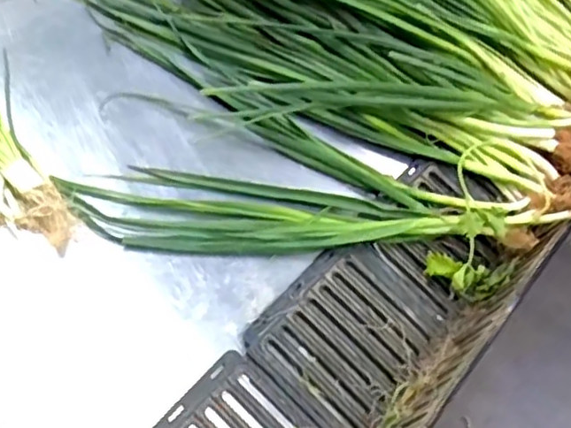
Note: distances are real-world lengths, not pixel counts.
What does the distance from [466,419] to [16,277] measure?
1.104 m

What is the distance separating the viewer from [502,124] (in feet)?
2.814

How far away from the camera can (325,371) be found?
0.673 m

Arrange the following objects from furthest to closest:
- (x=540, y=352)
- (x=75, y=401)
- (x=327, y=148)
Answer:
(x=540, y=352)
(x=327, y=148)
(x=75, y=401)

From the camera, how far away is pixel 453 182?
2.718 feet

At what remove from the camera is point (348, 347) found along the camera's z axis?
69.3 centimetres

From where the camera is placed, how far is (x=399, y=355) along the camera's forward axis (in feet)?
2.318

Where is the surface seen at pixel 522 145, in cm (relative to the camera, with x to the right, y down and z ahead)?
(30.3, -8.8, 85.2)

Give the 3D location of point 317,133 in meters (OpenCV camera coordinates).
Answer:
(0.039, -0.100, 0.816)

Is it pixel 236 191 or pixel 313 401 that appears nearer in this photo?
pixel 313 401

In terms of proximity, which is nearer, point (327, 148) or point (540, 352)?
point (327, 148)

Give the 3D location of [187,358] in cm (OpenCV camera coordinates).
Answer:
(-9.9, 14.5, 66.2)

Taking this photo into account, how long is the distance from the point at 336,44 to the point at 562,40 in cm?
37.0

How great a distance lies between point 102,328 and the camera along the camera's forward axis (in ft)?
2.151

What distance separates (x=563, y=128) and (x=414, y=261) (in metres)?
0.271

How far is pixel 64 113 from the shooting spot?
0.743 meters

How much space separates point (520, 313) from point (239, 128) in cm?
90.1

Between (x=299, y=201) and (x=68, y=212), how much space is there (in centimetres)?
25.8

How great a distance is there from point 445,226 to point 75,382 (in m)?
0.435

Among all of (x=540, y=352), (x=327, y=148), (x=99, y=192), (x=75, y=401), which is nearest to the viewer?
(x=75, y=401)

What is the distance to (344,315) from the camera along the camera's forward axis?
27.97 inches

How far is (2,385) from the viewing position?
615 mm

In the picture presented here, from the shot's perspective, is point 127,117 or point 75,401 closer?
point 75,401
